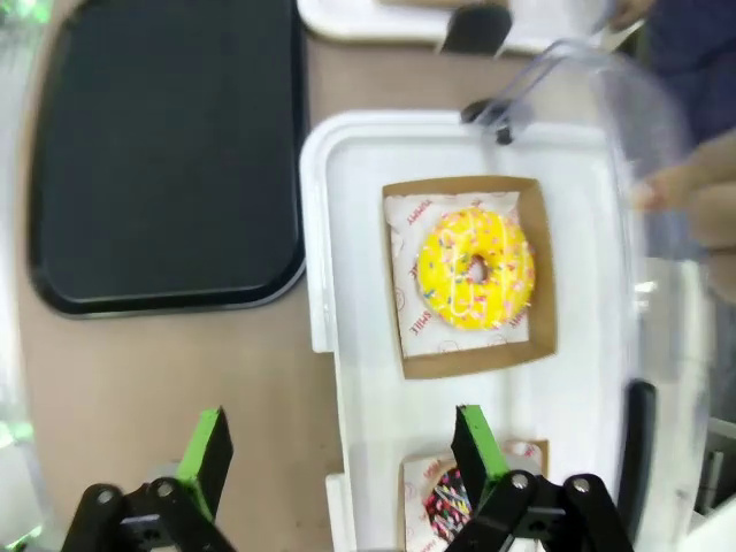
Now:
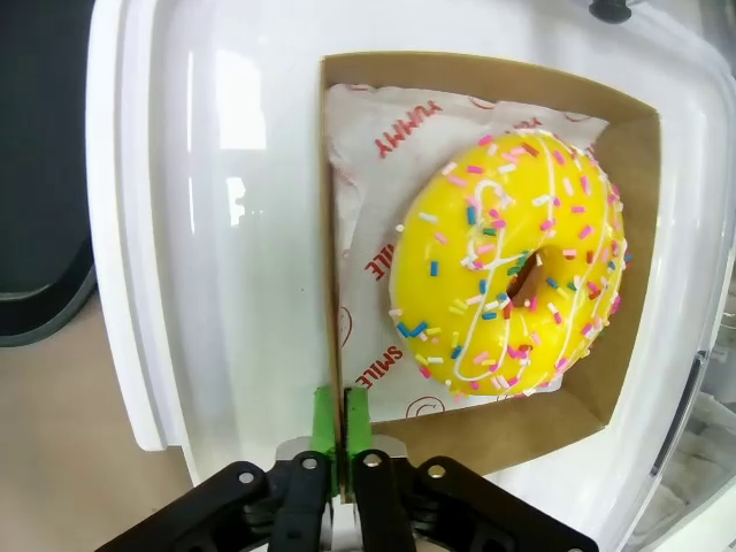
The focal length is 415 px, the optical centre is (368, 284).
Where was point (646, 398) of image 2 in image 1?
[608, 356]
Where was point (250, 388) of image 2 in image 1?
[366, 328]
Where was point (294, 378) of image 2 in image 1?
[387, 323]
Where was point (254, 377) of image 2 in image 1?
[368, 322]
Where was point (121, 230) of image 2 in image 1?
[318, 246]
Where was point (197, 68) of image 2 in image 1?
[341, 186]
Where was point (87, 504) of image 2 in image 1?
[256, 419]
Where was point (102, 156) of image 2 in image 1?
[310, 217]
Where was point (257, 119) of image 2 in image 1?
[367, 207]
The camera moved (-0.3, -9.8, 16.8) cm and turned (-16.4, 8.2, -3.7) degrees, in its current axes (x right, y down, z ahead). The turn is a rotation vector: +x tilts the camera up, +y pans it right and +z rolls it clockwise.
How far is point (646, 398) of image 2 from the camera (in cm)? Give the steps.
Match in image 1: (608, 356)
Lens distortion: too large to triangulate
Depth ~ 22.1 cm
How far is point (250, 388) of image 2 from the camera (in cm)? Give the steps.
Match in image 1: (366, 328)
Lens distortion: small
With the camera's turn undone = (366, 328) rotated by (16.4, -8.2, 3.7) degrees = (306, 206)
Parallax in y = 206 - 388 = -182 px
Pixels from centre = 206 - 284 = -78 px
Depth = (focal length * move down - pixels from centre * move ahead) / parallax = (415 * (-9.8) - (-78) * 16.8) / (-182) = (-4067 - (-1310.4)) / (-182) = -2756.6 / (-182) = 15.1 cm
